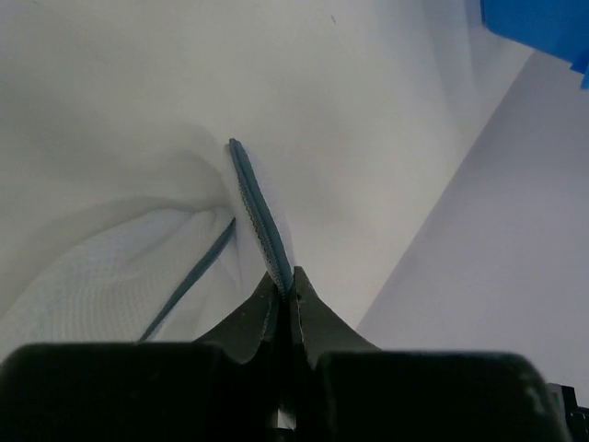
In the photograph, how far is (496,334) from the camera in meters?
0.527

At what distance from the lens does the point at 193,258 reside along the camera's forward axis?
238 mm

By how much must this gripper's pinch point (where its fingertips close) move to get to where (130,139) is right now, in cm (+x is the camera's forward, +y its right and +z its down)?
(3.3, -8.0, -6.3)

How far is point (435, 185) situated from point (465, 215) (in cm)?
8.0

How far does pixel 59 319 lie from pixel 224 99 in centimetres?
15.1

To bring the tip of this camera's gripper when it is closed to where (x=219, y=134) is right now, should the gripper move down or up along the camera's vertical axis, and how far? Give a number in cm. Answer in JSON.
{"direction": "up", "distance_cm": 7.5}

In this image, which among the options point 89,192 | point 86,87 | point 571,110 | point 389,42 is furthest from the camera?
point 571,110

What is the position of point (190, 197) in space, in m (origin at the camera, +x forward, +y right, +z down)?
(0.228, -0.066, -0.017)

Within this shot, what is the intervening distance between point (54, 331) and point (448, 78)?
43.8cm

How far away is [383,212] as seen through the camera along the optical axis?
462 millimetres

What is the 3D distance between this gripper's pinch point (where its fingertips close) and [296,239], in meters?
0.196

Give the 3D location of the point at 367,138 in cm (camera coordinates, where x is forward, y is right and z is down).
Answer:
(34.7, 7.0, -8.2)

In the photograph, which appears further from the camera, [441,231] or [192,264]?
[441,231]

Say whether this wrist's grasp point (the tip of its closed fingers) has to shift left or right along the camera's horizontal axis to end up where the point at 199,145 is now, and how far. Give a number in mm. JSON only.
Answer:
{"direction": "left", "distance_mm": 53}

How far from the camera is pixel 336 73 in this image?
0.269 m

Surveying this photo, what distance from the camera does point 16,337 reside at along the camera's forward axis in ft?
0.588

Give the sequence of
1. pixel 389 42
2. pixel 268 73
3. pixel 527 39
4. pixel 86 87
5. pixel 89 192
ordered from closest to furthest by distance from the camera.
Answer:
pixel 86 87 < pixel 89 192 < pixel 268 73 < pixel 389 42 < pixel 527 39

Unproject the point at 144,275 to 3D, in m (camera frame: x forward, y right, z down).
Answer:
(0.216, -0.090, 0.031)

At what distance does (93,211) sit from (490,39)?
19.18 inches

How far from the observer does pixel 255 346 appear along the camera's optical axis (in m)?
0.071

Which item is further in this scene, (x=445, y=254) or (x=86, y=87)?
(x=445, y=254)

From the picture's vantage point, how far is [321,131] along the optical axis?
291 millimetres

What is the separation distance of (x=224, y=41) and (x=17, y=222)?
135mm

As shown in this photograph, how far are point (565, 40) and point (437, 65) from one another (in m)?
0.113

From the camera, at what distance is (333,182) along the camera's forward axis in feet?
1.122

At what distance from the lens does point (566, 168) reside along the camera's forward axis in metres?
0.534

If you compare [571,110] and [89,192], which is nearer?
[89,192]
